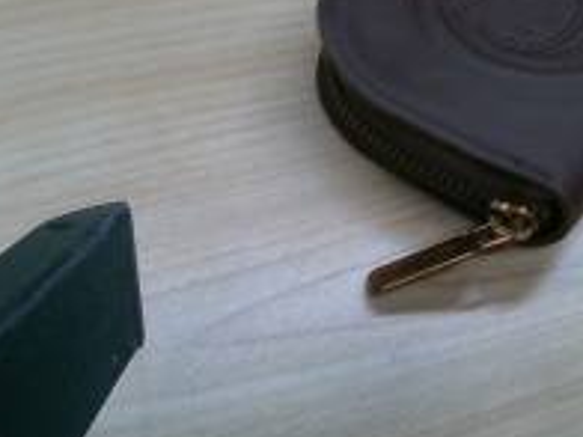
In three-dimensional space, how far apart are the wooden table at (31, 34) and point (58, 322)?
5.3 in

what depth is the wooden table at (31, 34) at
7.3 in

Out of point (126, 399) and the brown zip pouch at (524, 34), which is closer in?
point (126, 399)

